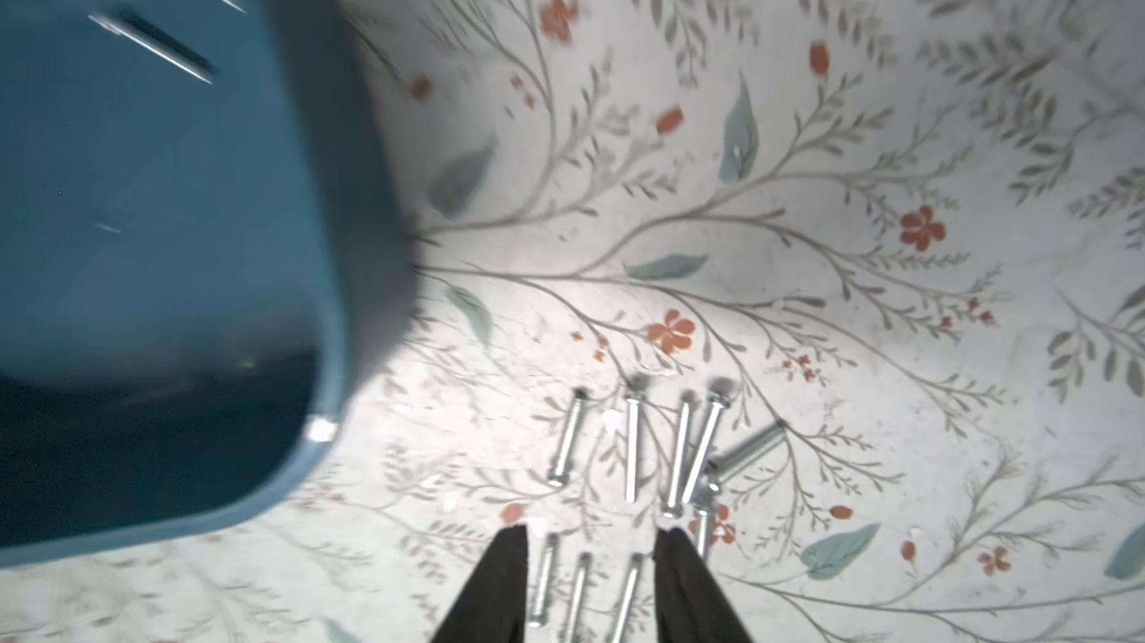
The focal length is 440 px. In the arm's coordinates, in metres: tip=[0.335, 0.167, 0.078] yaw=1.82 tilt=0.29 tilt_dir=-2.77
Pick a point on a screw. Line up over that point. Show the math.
Screw: pixel (542, 617)
Where the gripper would land: (608, 407)
Gap right in the picture ≈ -0.026 m
Gap up in the picture ≈ -0.087 m
Picture right, in the arm's axes = (cos(yaw), sin(yaw)) = (cos(1.82), sin(1.82)) = (-0.247, 0.969)
Picture up, in the arm's axes = (-sin(yaw), cos(yaw)) = (-0.969, -0.247)
Move = gap right × picture right + gap up × picture up = -0.026 × (-0.247, 0.969) + (-0.087) × (-0.969, -0.247) = (0.091, -0.004) m
New position = tip + move = (0.335, 0.167) + (0.091, -0.004) = (0.426, 0.163) m
Distance to move = √(0.091² + (-0.004)²) = 0.091 m
Lined up already (within 0.02 m)? 0.091 ≥ 0.02, so no
